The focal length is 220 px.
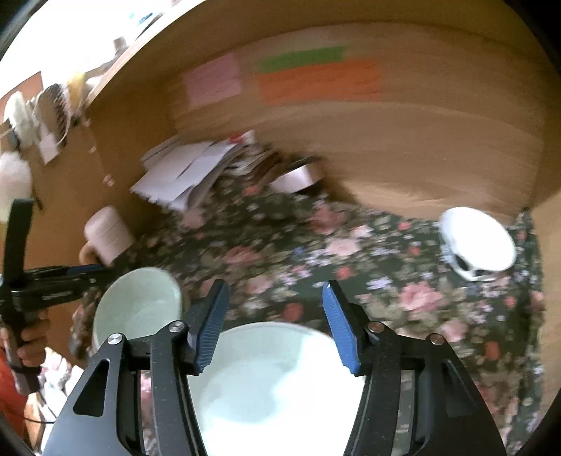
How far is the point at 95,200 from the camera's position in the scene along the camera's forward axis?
320 mm

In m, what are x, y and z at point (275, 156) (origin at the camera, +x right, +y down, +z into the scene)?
(0.001, -0.139, 0.383)

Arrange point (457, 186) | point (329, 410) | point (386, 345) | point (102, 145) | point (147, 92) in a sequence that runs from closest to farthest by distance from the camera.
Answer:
point (386, 345) → point (329, 410) → point (457, 186) → point (102, 145) → point (147, 92)

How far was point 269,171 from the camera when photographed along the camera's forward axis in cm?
35.8

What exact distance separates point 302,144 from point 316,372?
347mm

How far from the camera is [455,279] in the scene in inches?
8.66

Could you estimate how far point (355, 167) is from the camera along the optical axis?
1.122ft

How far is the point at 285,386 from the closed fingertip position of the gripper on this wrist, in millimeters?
130

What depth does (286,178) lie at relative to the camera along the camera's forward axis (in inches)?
13.17

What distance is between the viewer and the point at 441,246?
11.02 inches

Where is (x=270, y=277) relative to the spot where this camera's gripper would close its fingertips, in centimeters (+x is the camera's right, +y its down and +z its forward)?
(-0.7, 2.8, 17.4)

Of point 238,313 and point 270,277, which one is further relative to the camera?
point 270,277

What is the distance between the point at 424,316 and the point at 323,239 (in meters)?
0.19

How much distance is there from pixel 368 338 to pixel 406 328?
188 mm

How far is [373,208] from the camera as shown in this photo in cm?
37.1

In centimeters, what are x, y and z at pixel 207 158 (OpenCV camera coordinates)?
(-11.0, -12.3, 33.0)

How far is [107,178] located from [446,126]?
0.60m

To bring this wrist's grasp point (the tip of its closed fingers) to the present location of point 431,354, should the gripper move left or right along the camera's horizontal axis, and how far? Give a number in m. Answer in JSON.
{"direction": "right", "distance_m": 0.055}

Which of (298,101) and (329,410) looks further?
(298,101)

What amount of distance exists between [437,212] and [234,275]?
0.37m

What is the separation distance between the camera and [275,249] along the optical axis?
343mm

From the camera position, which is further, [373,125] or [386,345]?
[373,125]

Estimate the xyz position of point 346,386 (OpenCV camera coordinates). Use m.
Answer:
(0.066, 0.142, 0.155)

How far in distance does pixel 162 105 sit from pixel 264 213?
1.260ft

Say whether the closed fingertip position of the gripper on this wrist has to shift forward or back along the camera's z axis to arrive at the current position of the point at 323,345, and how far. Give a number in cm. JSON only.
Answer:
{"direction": "forward", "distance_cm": 5.5}

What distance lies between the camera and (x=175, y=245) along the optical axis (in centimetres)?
40.2

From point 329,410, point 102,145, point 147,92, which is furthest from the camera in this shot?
point 147,92
